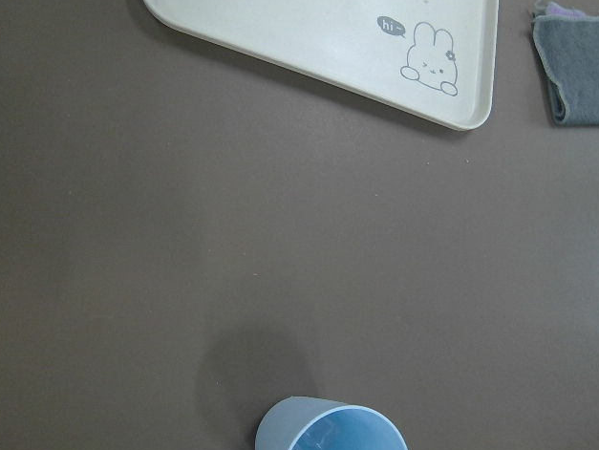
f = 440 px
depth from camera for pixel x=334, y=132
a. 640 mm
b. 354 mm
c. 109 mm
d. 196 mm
b. 354 mm
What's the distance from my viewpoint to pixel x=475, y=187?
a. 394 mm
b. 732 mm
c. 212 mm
a. 394 mm
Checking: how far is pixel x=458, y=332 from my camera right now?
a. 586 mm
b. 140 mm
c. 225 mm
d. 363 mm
d. 363 mm
